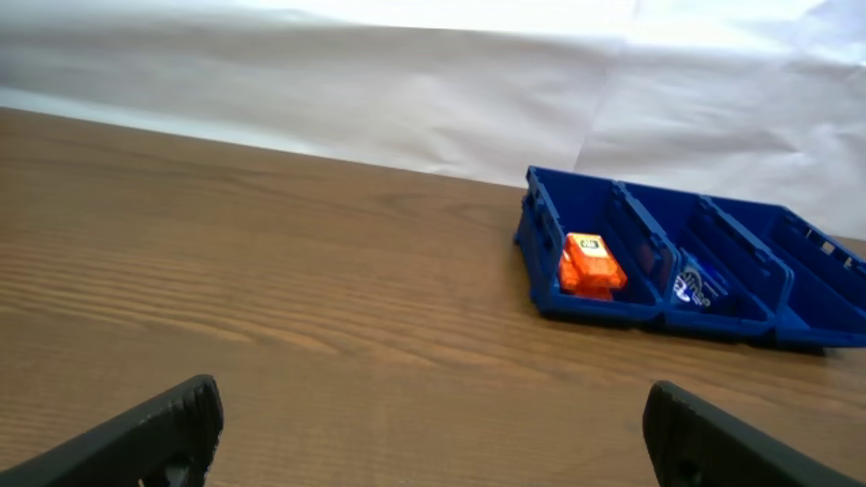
What depth would a depth sensor at the camera report for the blue plastic three-compartment tray at 587,209? Reply in plain English.
The camera is separated from the blue plastic three-compartment tray at 587,209 by 490 mm.
Where is the blue plastic three-compartment tray at 587,209 left-right relative to the gripper fingers, and how far? Reply in plain English.
The left/right gap between the gripper fingers and the blue plastic three-compartment tray at 587,209 measures 158 mm right.
